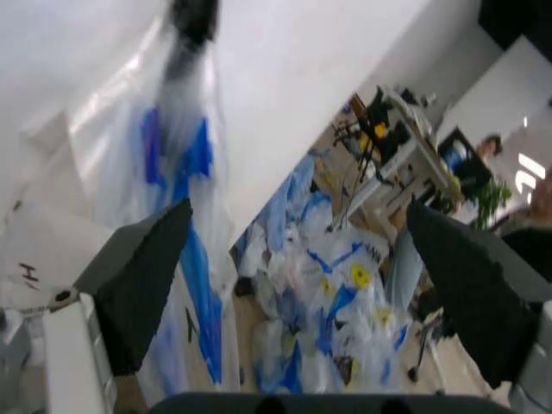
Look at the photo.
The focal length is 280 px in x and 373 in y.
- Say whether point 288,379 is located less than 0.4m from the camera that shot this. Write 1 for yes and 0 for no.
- 0
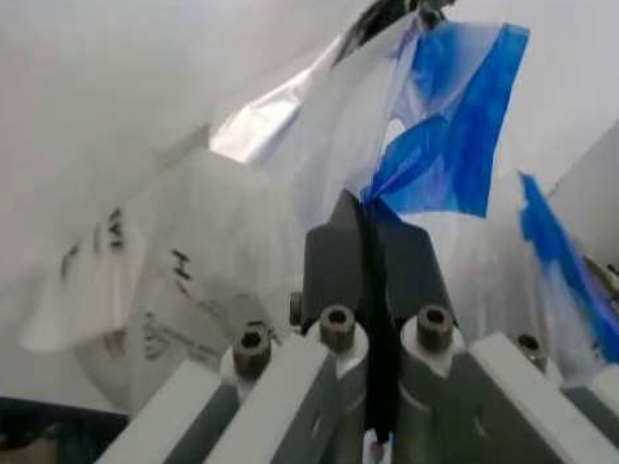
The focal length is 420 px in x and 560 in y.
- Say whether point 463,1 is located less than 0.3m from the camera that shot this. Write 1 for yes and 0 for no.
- 0
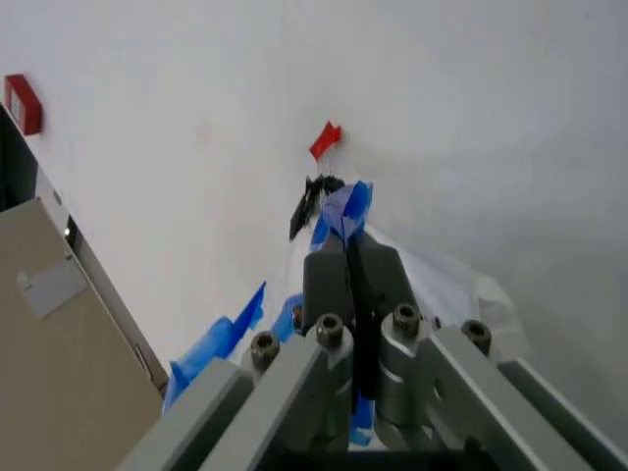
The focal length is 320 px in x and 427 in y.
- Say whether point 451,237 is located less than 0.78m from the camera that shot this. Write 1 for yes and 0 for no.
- 1
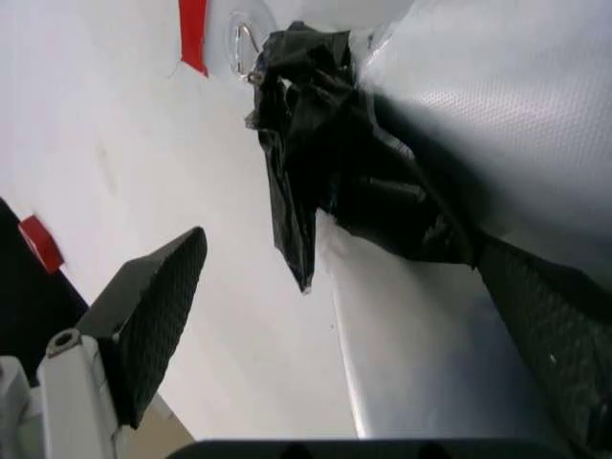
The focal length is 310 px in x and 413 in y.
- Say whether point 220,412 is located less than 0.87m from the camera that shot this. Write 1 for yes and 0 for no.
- 1
